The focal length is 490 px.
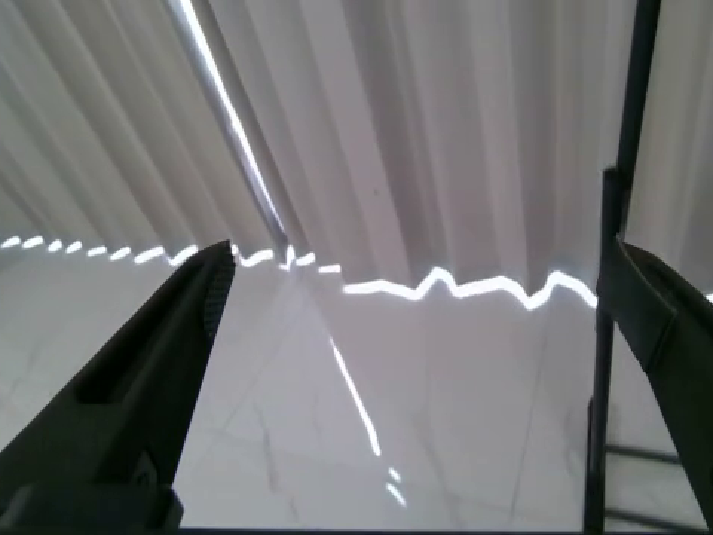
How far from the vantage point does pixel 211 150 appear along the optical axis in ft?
4.769

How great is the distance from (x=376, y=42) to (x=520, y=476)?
978mm

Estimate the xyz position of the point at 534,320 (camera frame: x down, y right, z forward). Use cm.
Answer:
(14.6, 48.8, 130.8)

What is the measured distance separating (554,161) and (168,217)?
1.343 metres

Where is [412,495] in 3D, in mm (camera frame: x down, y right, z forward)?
(519, 127, 1088)

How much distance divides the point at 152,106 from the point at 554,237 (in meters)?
1.153

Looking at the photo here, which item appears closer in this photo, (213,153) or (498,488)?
(498,488)

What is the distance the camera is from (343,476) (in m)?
1.156

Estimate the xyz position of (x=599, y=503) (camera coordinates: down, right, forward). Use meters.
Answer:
(0.472, 0.486, 0.937)

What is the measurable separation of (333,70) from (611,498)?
107.2cm

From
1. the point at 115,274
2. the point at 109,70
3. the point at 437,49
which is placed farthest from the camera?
the point at 115,274

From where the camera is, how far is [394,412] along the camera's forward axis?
1255 millimetres

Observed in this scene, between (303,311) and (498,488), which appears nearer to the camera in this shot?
(498,488)

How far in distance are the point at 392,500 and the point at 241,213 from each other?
1024 millimetres

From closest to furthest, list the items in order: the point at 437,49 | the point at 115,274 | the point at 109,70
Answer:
the point at 437,49
the point at 109,70
the point at 115,274

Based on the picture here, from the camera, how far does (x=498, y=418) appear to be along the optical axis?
3.843 feet

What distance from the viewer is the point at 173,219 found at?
1.784 meters

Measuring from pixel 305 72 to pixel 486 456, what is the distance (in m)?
0.961

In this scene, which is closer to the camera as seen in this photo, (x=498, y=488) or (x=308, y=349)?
(x=498, y=488)

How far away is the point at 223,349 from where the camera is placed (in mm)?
1536

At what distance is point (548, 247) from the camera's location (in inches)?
48.99

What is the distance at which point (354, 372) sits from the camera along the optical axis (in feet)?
4.518

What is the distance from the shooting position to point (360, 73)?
1008 millimetres
